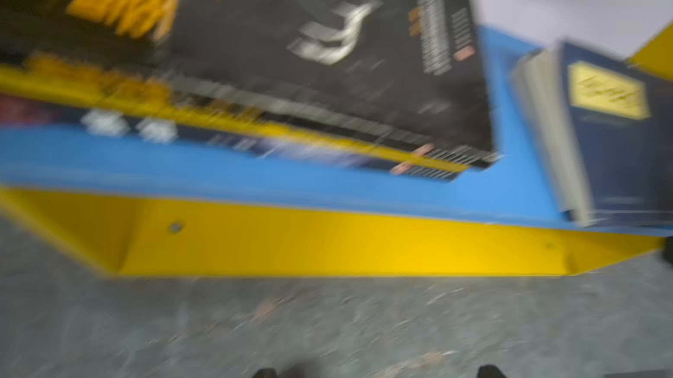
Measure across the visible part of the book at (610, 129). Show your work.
True span ≈ 13.3 cm
Endpoints: (586, 48), (640, 224)
Apparent span = √((640 - 586)² + (224 - 48)²) = 184 px
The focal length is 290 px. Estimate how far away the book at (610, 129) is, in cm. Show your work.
Depth = focal length · true span / apparent span = 290 · 13.3 / 184 = 21.0 cm
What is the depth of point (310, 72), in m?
0.125
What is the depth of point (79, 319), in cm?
20.9
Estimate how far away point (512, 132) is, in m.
0.231
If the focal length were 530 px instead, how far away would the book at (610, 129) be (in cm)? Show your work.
Depth = focal length · true span / apparent span = 530 · 13.3 / 184 = 38.3 cm
